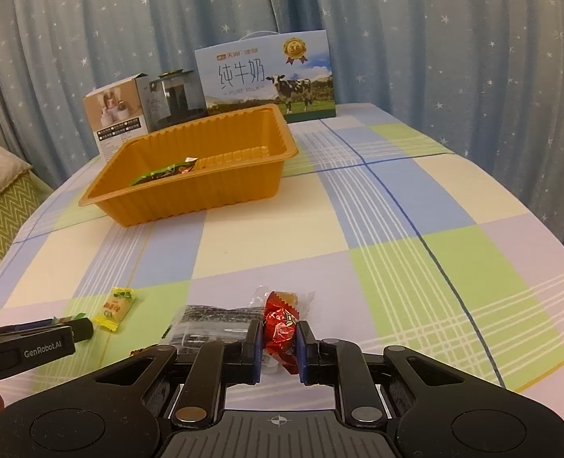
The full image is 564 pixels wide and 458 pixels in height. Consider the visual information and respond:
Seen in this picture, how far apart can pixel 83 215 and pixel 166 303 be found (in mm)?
303

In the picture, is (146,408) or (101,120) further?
(101,120)

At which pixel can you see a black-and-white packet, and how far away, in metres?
(215, 324), 0.192 metres

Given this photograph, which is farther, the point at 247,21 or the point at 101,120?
the point at 247,21

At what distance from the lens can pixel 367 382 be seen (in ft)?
0.220

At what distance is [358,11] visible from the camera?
2.075 ft

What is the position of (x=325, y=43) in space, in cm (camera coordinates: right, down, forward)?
(9.2, -39.1, 54.0)

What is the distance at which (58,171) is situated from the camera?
116.4 cm

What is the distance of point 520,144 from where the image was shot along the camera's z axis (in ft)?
2.451

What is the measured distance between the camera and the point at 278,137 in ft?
1.260

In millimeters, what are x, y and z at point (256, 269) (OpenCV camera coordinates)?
(-22, 36, 266)

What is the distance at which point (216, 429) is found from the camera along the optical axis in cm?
4.9

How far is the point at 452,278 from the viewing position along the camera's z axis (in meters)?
0.221

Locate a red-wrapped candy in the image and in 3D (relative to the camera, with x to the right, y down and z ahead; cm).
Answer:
[279, 328], at (-0.1, 4.6, 13.4)

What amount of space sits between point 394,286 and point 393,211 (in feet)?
0.369

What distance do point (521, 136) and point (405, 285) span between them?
0.941 metres

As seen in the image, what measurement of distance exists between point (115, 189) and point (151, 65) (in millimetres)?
666

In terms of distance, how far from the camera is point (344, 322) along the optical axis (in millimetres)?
206

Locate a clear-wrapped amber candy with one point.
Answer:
[289,298]

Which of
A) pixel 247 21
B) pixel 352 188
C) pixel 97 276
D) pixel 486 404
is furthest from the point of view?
pixel 247 21
